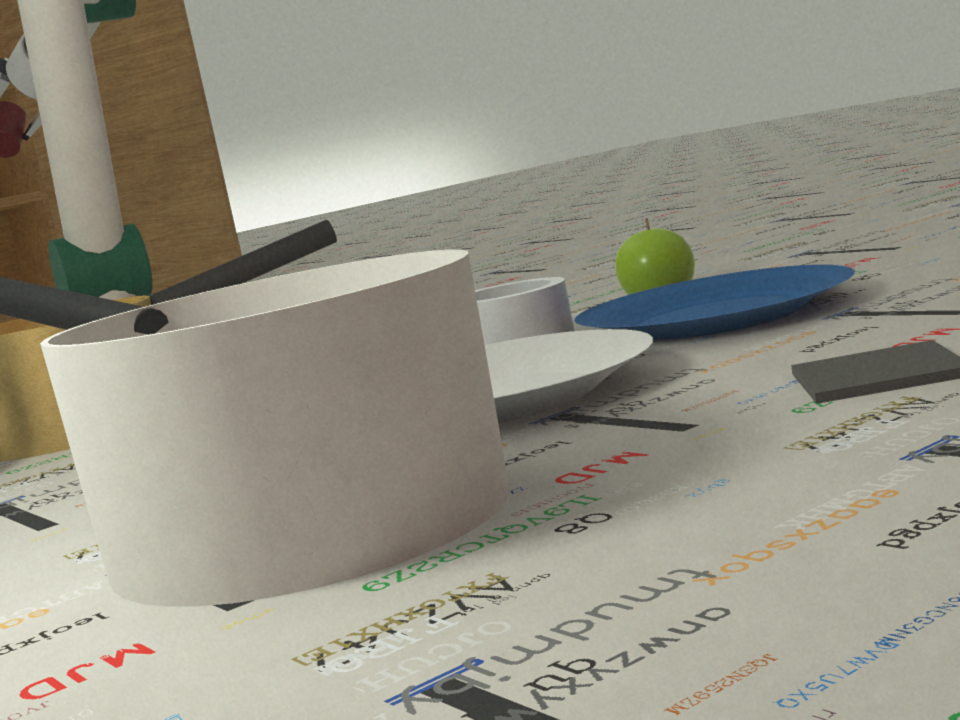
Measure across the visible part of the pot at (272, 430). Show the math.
True size ≈ 18.9 cm
Endpoints: (69, 443), (496, 417)
Size in the image = √((496 - 69)² + (443 - 417)²) = 428 px
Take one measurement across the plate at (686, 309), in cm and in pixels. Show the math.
True size ≈ 18.2 cm
Endpoints: (593, 326), (843, 281)
Size in the image = √((843 - 593)² + (326 - 281)²) = 254 px
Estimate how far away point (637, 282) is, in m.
1.116
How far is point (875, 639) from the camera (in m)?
0.385
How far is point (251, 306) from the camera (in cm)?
71.1
